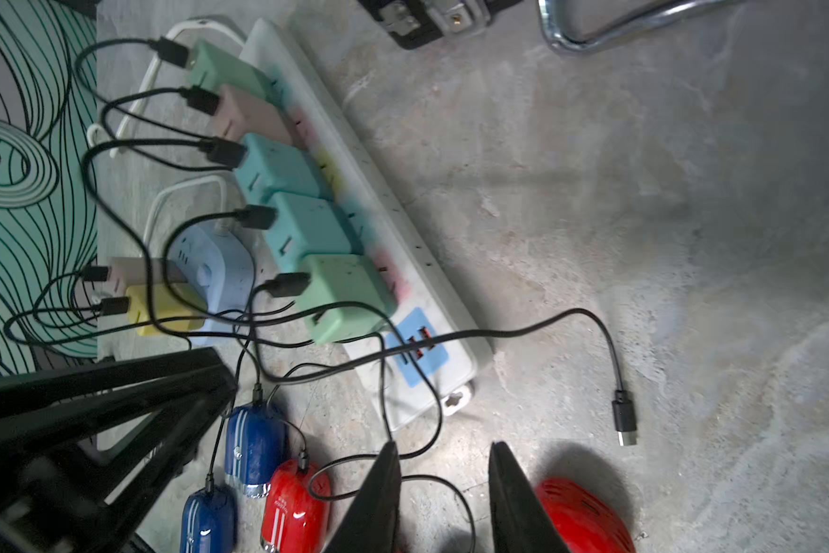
Q1. Should the hand be moved left or right to match up with the white power strip seen at (x=419, y=235)?
A1. Measured against the claw, the white power strip seen at (x=419, y=235) lies left.

Q2. If the end effector travels 8 cm straight along where it's pointed, does it stop short of the white power strip seen at (x=419, y=235)? Answer yes or no.
A2. Yes.

Q3. vertical gripper-frame offset to the white power strip seen at (x=419, y=235)?
A3. Viewed through the wrist-mounted camera, the white power strip seen at (x=419, y=235) is displaced vertically from the gripper's boresight by 1.5 cm up.

